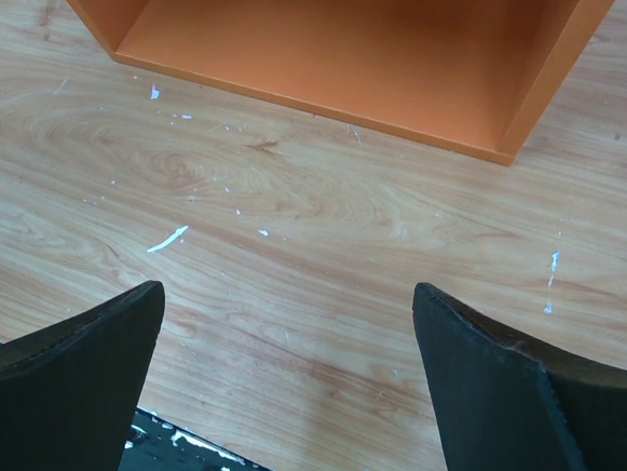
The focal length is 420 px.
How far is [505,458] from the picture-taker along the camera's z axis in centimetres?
8.3

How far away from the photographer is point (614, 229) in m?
0.270

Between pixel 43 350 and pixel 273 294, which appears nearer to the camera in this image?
pixel 43 350

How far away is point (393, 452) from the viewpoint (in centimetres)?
24.0

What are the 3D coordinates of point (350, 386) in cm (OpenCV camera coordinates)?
(2.2, 9.2, 25.5)

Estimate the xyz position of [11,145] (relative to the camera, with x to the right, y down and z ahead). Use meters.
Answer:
(-0.261, -0.078, 0.354)

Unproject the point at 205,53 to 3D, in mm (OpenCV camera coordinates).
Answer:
(-90, -152, 349)

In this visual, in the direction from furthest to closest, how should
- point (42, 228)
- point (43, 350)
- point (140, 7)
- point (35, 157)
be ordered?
point (140, 7)
point (35, 157)
point (42, 228)
point (43, 350)

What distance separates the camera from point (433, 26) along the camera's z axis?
328 mm

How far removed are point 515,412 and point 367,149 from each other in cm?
25.1

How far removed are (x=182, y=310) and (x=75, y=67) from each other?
0.849 feet

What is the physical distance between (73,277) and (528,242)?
31.8 cm

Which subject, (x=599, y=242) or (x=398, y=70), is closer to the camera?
(x=599, y=242)

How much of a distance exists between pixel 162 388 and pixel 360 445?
0.427 feet

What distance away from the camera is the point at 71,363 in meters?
0.091

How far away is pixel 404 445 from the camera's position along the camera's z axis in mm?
240

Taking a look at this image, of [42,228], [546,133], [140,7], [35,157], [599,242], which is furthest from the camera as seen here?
[140,7]

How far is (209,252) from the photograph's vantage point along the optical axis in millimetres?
297

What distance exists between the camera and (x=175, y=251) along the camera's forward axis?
0.986ft

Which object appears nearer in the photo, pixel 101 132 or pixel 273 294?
pixel 273 294

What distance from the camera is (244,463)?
0.809ft

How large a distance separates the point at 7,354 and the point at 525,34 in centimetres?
36.4

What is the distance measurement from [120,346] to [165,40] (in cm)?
32.3
